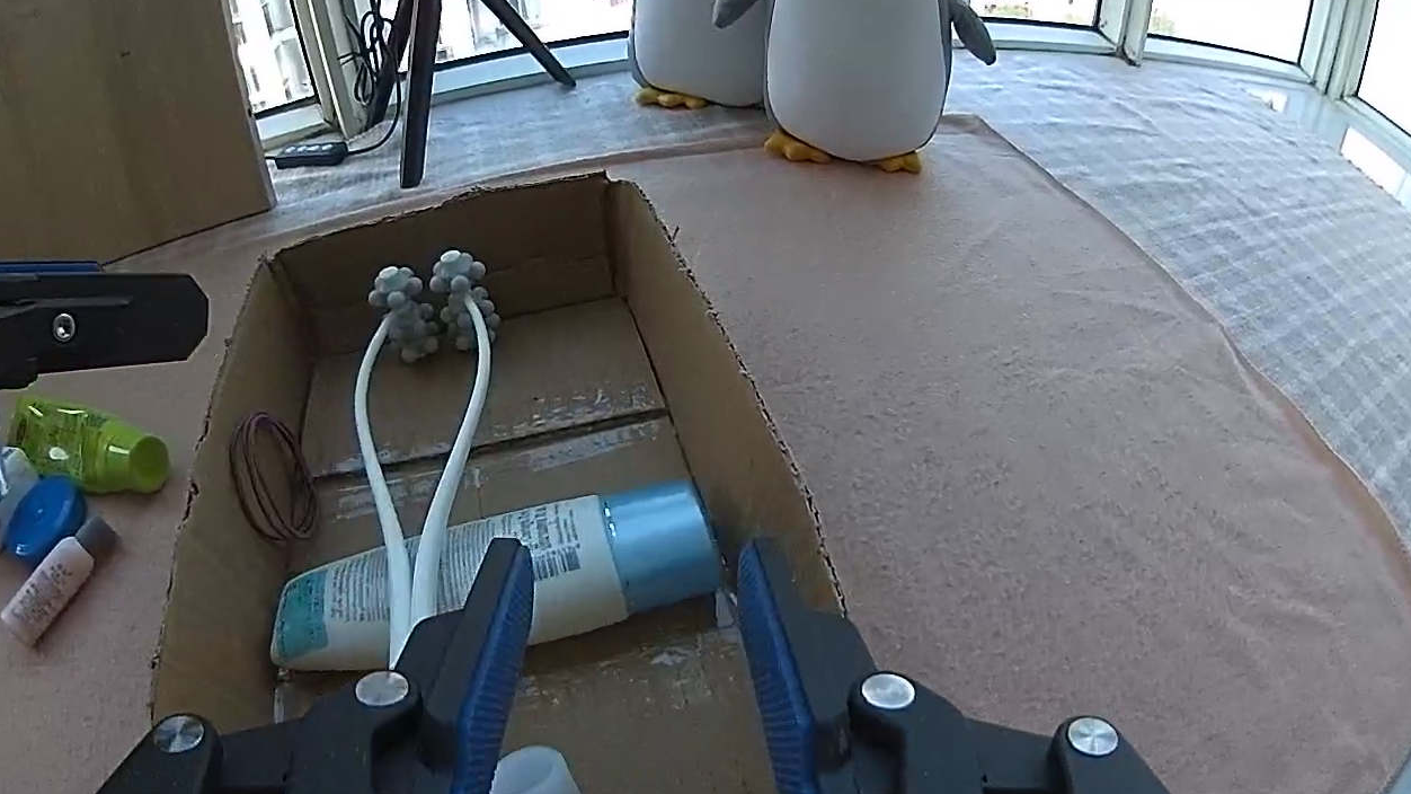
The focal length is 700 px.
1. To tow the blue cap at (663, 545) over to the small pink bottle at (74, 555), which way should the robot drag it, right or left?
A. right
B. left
B.
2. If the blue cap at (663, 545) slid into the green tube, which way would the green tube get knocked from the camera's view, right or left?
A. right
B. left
B.
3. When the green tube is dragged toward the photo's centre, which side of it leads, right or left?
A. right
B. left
A.
